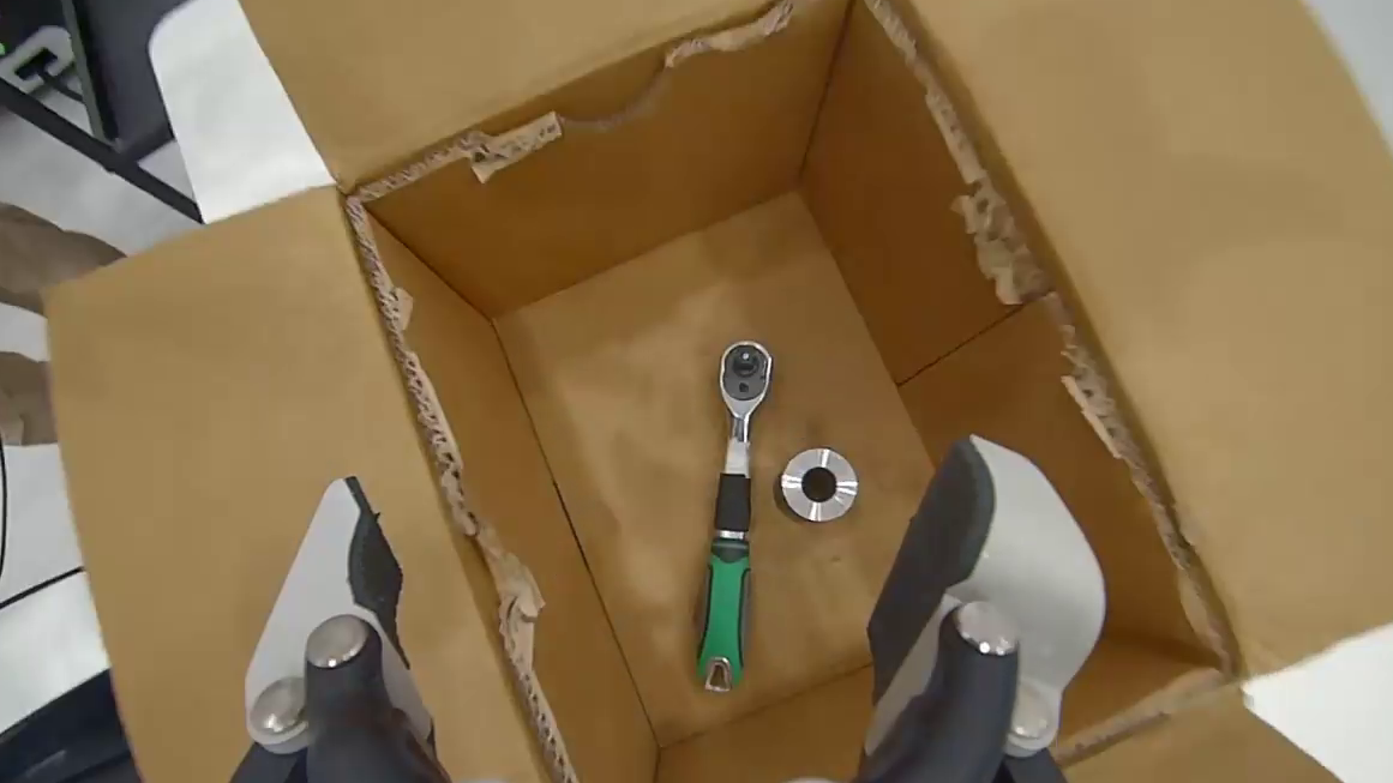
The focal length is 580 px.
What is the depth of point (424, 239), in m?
0.272
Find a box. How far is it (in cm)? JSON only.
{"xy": [1051, 176], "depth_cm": 20.7}
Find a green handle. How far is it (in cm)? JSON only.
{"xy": [725, 603], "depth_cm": 32.8}
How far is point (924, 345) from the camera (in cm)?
30.2
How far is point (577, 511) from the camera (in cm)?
35.4
